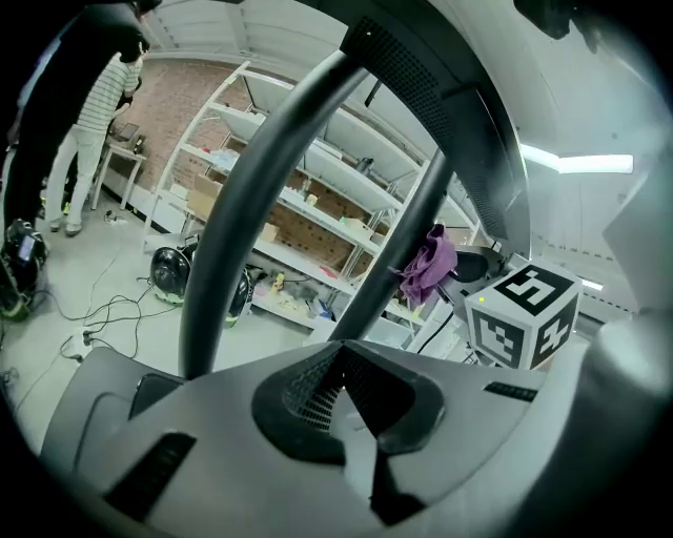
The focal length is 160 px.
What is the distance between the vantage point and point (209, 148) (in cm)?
131.9

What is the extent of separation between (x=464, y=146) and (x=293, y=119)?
0.160 meters

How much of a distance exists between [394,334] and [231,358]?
148.7 centimetres

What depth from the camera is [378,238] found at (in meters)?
1.766

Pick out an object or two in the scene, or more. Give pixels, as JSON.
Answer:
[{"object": "brick wall", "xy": [180, 116]}]

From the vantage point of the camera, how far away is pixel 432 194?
20.4 centimetres

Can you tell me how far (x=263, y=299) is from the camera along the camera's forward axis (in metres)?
1.232

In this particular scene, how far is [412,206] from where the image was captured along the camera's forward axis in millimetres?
216

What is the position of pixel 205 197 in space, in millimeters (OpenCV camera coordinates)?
(-910, -461, 842)

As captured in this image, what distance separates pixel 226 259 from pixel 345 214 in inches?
71.54

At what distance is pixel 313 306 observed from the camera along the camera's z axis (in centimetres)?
158.3

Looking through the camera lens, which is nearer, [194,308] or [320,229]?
[194,308]

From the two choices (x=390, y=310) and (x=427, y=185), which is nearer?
(x=427, y=185)

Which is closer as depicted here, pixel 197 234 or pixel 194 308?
pixel 194 308

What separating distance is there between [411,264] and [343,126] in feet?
5.247

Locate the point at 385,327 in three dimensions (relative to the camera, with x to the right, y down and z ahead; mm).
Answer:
(458, 629, 1500)

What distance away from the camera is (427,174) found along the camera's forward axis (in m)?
0.214

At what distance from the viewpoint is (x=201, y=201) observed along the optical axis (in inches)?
33.14
